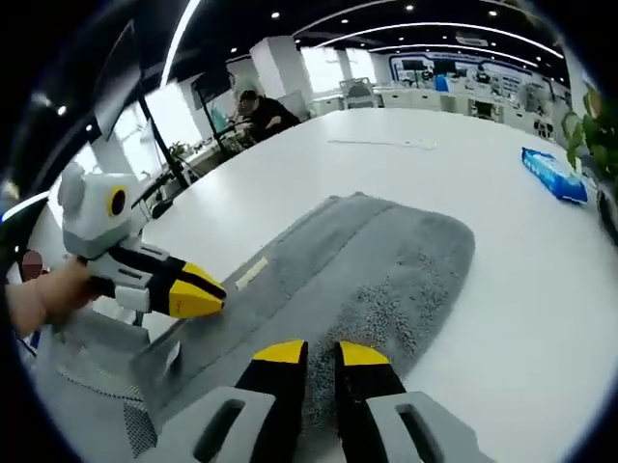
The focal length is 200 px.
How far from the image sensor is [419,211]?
180 mm

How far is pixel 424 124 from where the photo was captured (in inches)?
19.78

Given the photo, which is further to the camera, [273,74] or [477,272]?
[273,74]

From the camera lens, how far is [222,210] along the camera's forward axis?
364 mm

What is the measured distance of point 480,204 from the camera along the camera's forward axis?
0.640ft

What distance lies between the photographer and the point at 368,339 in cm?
11.2

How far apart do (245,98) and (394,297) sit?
2.212 metres

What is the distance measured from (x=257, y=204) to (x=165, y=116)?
13.437 ft

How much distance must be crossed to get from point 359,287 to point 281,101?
8.758 feet

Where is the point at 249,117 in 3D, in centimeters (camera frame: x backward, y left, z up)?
(-174.5, 71.9, 135.0)

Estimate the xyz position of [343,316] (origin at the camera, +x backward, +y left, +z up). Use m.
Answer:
(-0.126, -0.016, -0.046)

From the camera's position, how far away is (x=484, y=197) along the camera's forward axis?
20.2cm

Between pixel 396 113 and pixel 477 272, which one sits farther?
pixel 396 113

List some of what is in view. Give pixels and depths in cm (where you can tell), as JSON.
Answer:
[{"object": "towel", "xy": [377, 260], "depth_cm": 15.4}, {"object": "blue packet", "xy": [553, 174]}, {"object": "label", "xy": [251, 274], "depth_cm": 19.0}]

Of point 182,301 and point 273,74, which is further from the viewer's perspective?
point 273,74

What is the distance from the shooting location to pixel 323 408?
89 millimetres

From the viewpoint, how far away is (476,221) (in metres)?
0.179

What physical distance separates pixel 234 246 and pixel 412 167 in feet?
1.006
